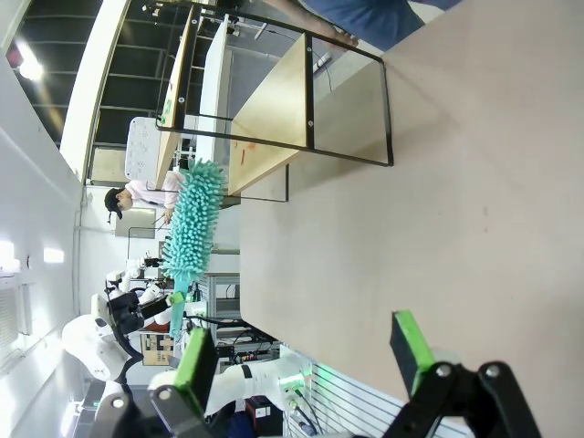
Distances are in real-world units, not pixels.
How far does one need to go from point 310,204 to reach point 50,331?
167.17 inches

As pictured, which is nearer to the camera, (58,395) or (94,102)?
(58,395)

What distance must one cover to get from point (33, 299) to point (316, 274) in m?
3.66

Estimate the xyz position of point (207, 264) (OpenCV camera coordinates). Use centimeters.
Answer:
(-19.5, 8.8, 73.5)

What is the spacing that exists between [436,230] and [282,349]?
89.8 cm

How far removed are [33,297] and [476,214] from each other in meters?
4.02

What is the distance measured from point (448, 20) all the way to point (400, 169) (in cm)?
25.3

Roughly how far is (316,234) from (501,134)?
1.515ft

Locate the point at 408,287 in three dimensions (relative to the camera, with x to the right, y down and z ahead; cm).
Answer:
(17.4, 9.4, 46.9)

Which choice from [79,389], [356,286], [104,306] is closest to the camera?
[356,286]

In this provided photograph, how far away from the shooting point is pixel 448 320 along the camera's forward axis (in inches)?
15.58

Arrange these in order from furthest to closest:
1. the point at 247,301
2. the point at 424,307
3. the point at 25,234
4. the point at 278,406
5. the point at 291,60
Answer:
the point at 25,234 → the point at 247,301 → the point at 278,406 → the point at 291,60 → the point at 424,307

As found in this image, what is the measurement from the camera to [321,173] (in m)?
0.72

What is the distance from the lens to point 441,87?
1.363 ft

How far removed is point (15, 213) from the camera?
2340 mm

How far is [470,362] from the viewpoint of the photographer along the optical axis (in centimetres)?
35.4

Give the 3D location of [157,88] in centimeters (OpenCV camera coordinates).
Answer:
(-242.0, -246.3, 521.1)

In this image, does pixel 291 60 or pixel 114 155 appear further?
pixel 114 155

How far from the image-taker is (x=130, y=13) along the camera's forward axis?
4747 millimetres

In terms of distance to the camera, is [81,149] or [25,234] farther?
[81,149]

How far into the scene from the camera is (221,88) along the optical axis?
186.6 centimetres

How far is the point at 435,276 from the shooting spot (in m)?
0.42

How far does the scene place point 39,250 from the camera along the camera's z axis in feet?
9.99
